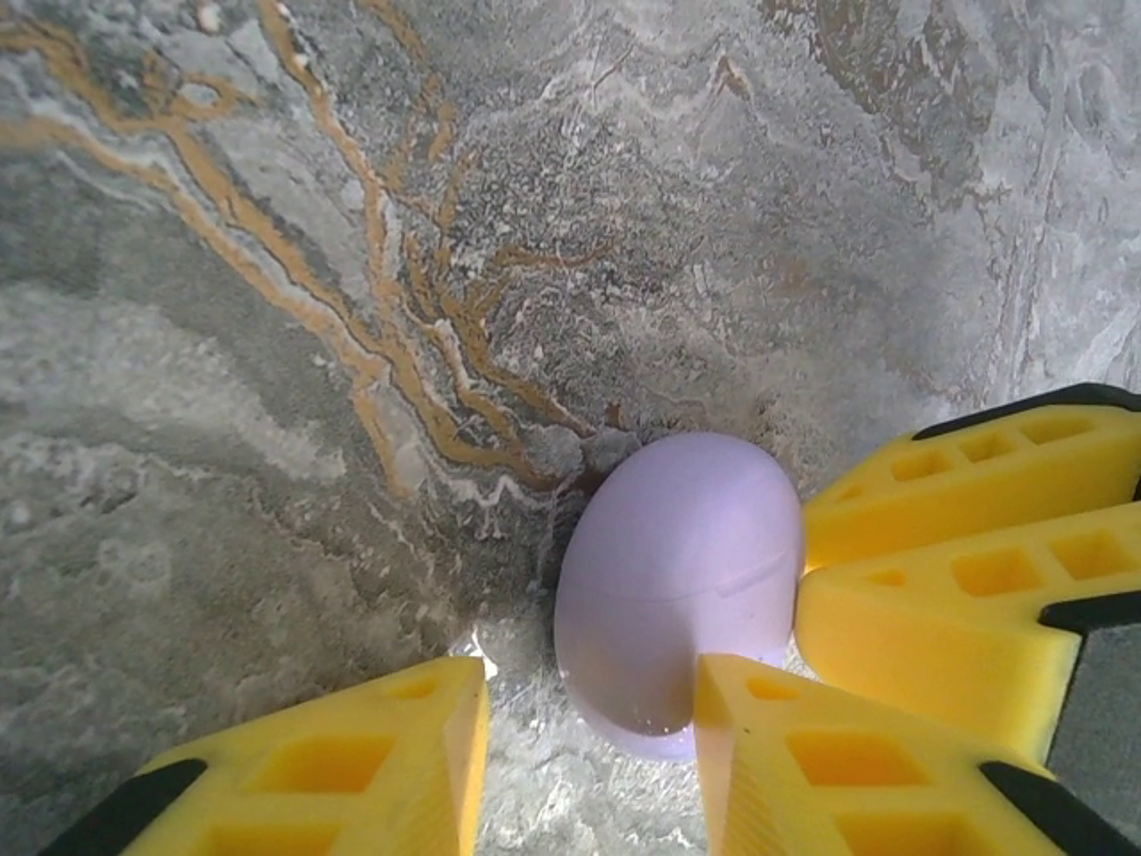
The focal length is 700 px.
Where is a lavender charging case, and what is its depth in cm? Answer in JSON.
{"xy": [678, 591], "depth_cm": 9.1}
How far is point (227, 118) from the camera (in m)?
0.066
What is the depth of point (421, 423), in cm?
8.5
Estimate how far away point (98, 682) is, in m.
0.066
